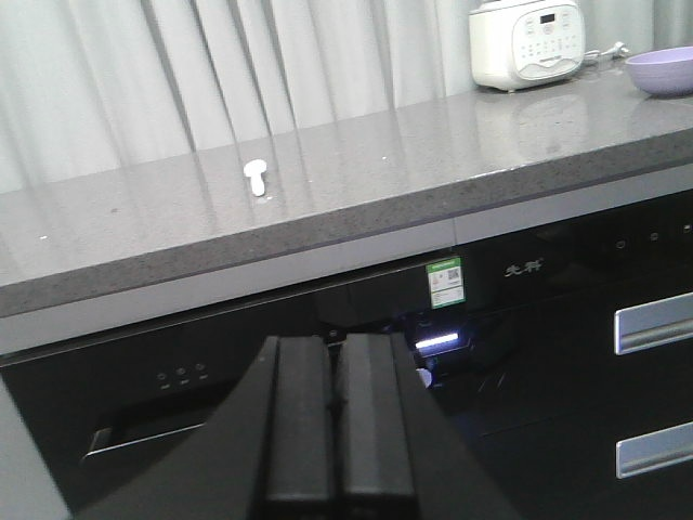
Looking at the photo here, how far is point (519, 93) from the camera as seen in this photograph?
42.86 inches

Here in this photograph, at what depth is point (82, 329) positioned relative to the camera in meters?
0.668

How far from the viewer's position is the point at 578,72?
117.8cm

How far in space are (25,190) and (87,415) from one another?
717 millimetres

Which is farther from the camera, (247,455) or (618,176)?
(618,176)

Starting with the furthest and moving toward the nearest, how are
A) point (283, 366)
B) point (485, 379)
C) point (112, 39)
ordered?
point (112, 39)
point (485, 379)
point (283, 366)

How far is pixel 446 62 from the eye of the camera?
4.019 ft

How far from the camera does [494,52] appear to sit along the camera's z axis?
1087mm

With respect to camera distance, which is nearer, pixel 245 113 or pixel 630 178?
pixel 630 178

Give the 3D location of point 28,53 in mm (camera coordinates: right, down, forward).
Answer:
(-641, -390, 1136)

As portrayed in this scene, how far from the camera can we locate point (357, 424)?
86 millimetres

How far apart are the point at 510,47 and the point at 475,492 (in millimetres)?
1112

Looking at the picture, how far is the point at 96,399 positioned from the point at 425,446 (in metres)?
0.706

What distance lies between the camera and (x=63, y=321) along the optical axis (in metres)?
0.662

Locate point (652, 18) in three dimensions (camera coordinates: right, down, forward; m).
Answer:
(0.731, -0.507, 1.242)

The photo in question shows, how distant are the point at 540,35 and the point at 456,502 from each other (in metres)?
1.132

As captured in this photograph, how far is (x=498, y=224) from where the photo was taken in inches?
27.28

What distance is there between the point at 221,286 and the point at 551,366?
1.573 ft

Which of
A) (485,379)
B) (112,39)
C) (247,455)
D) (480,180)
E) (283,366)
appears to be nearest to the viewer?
(247,455)

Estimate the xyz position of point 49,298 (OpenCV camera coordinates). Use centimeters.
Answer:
(-34.1, 7.1, 64.8)

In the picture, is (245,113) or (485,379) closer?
(485,379)

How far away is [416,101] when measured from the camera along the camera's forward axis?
4.092 ft

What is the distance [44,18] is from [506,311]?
107.0cm
